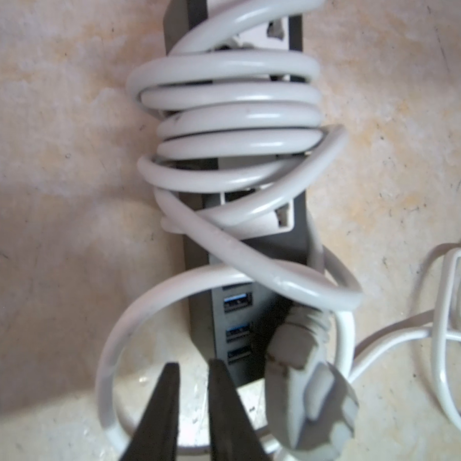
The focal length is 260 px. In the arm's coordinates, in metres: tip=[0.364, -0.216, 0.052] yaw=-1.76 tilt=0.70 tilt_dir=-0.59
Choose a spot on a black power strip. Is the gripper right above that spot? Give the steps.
Black power strip: at (238, 314)
Spot straight below the gripper: (167, 345)
Gap right in the image ~ 0.021 m
Gap up in the image ~ 0.018 m
Image right, in the arm's axes = (cos(yaw), sin(yaw)) = (cos(-1.76), sin(-1.76)) = (-0.188, -0.982)
Image up, in the arm's axes = (-sin(yaw), cos(yaw)) = (0.982, -0.188)
Move = gap right * image right + gap up * image up = 0.021 * (-0.188, -0.982) + 0.018 * (0.982, -0.188) = (0.014, -0.024) m
New position = tip + move = (0.364, -0.216) + (0.014, -0.024) = (0.378, -0.240) m
Length of the move = sqrt(0.014**2 + (-0.024)**2) = 0.028 m
Lined up (within 0.02 m)? 0.028 >= 0.02, so no
